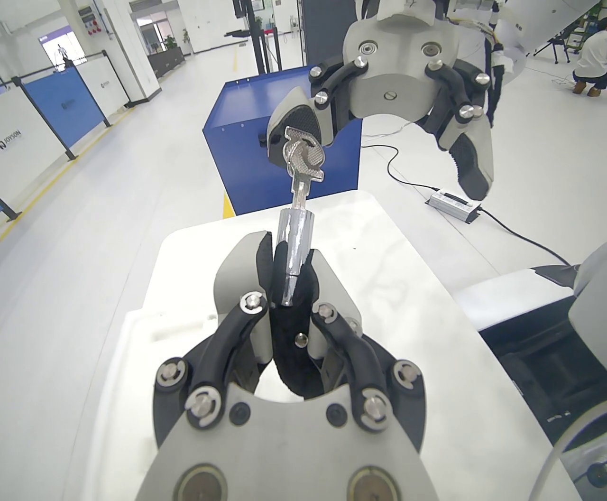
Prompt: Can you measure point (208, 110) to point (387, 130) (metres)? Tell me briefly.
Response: Straight-line distance, point (208, 110) to point (387, 130): 2.903 metres.

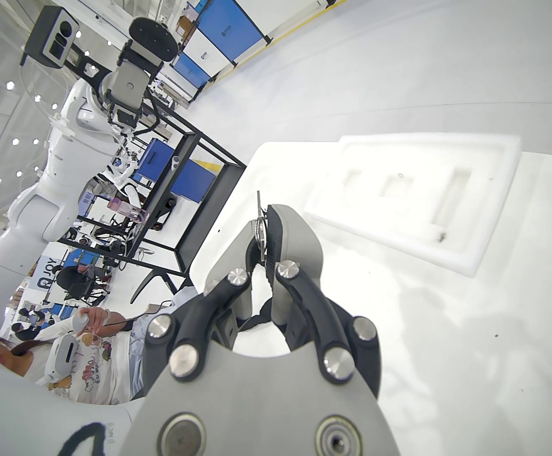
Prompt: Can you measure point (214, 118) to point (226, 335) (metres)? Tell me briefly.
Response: Straight-line distance, point (214, 118) to point (226, 335): 3.851 metres.

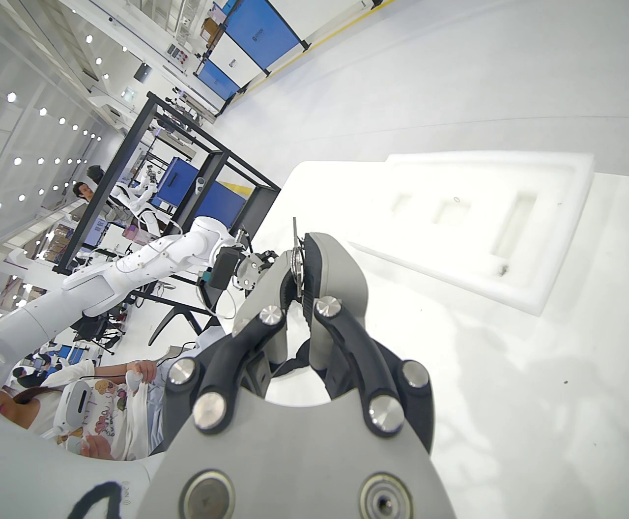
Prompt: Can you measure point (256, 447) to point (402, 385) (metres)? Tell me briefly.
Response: Straight-line distance, point (256, 447) to point (402, 385): 0.042 metres.

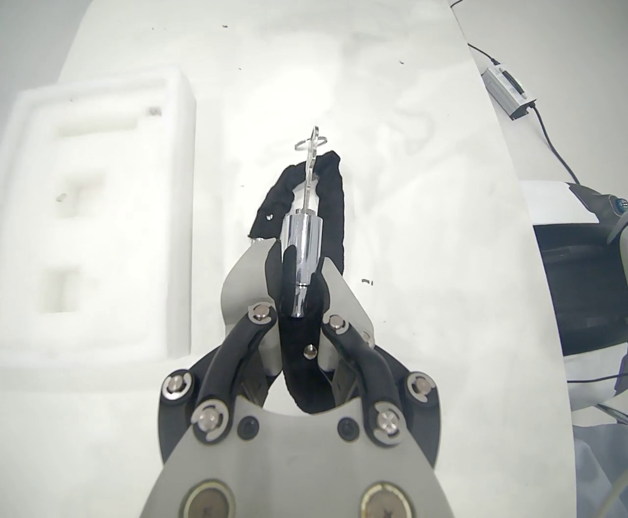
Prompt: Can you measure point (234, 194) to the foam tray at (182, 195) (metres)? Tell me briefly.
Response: Straight-line distance, point (234, 194) to the foam tray at (182, 195): 0.052 metres.

